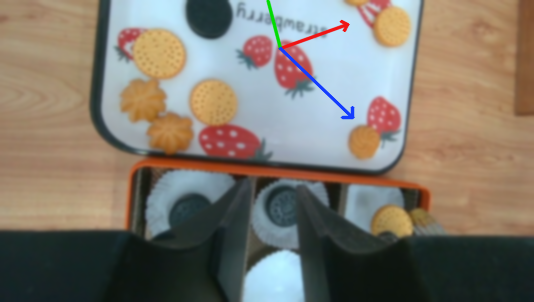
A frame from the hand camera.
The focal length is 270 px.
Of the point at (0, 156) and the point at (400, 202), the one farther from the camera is the point at (400, 202).
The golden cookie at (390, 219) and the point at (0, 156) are 15 in apart.
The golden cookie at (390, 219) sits 11 in from the camera.
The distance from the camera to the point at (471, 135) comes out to 16 in.
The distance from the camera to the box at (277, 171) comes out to 11 in.
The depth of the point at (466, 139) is 16 in.
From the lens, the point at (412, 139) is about 15 in away.
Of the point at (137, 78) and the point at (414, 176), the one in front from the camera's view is the point at (137, 78).
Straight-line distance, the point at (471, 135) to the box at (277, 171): 13 in.
